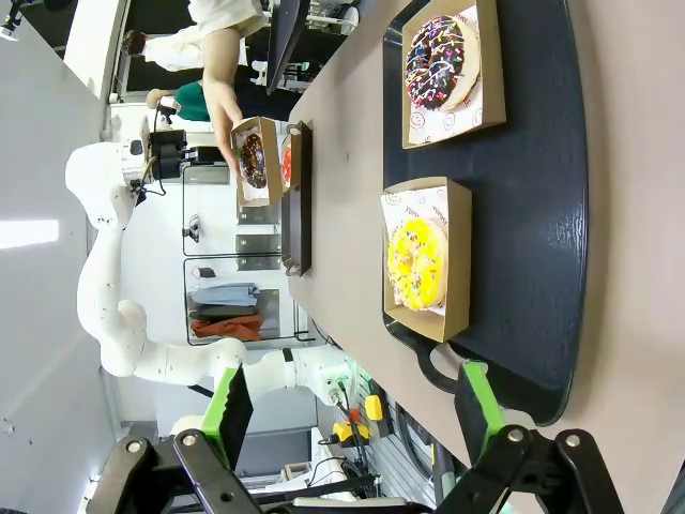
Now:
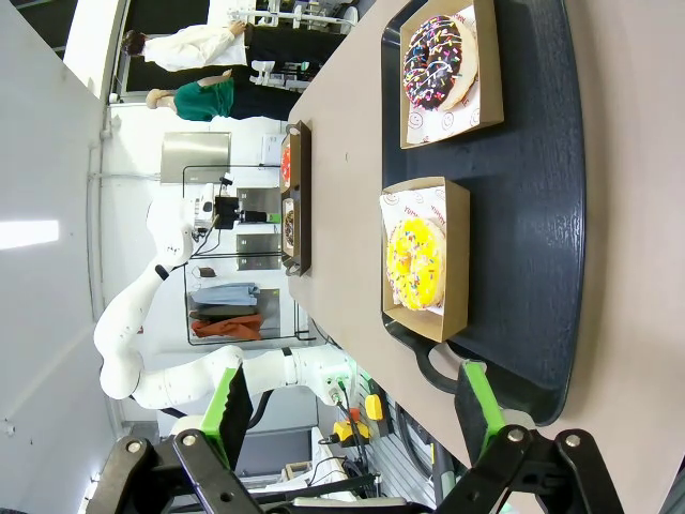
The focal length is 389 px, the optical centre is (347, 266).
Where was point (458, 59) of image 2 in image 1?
[460, 59]
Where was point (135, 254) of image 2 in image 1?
[135, 254]
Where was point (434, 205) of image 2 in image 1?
[435, 205]
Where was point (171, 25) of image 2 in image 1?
[171, 25]
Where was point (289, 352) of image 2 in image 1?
[289, 353]
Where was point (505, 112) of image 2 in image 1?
[508, 113]
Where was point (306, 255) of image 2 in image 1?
[306, 255]
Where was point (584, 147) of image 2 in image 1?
[587, 147]
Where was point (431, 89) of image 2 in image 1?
[433, 89]
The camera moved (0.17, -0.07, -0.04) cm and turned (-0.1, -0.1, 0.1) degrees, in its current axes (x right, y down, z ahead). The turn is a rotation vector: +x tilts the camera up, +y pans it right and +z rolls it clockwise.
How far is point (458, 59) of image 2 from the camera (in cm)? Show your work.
Same point in image 1: (460, 59)
Lens distortion: too large to triangulate
Depth by eye: about 27.4 cm
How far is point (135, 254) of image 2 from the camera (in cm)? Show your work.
Same point in image 1: (135, 254)
Lens distortion: too large to triangulate
Depth by eye: about 380.2 cm
